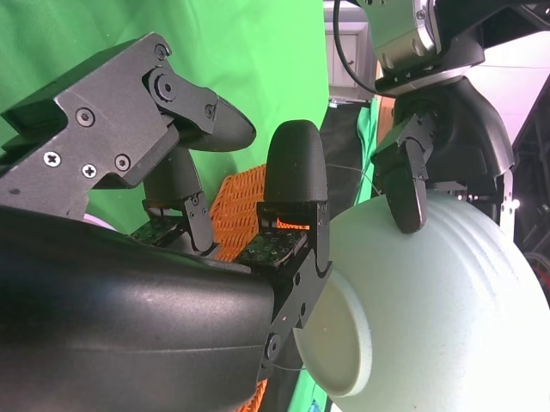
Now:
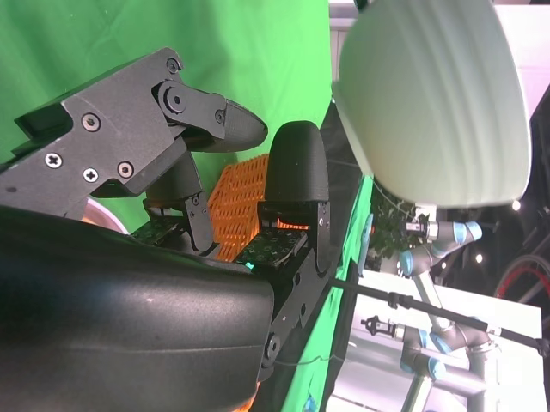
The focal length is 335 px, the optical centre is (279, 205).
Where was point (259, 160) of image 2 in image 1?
[258, 171]
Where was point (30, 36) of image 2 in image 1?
[37, 64]
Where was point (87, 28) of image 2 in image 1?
[89, 53]
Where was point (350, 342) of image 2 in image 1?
hidden
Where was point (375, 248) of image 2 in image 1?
hidden
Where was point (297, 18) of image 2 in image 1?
[292, 28]
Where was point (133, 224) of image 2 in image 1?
hidden
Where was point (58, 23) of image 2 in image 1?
[62, 50]
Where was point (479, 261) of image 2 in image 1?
hidden
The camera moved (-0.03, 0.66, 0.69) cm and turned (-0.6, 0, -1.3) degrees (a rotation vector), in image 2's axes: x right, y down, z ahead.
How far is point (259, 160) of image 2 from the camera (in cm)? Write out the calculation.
In image 1: (258, 171)
Lens distortion: small
With the camera's turn undone = (258, 171) rotated by (0.6, 0, 1.3) degrees = (259, 167)
Shift in y = 167 - 160 = 7 px, too small to triangulate
Estimated depth ≈ 39.3 cm
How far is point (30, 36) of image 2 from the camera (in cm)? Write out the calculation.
In image 1: (37, 64)
Lens distortion: small
With the camera's turn undone = (37, 64) rotated by (0.6, 0, 1.3) degrees = (39, 54)
Shift in y = 54 - 36 = 18 px
Pixels from centre = 54 - 205 = -151 px
Depth = (focal length · move down - pixels from centre · move ahead) / shift = (335 · 0.66 - (-151) · 0.69) / 18 = (221.1 - (-104.19)) / 18 = 325.29 / 18 = 18.1 cm
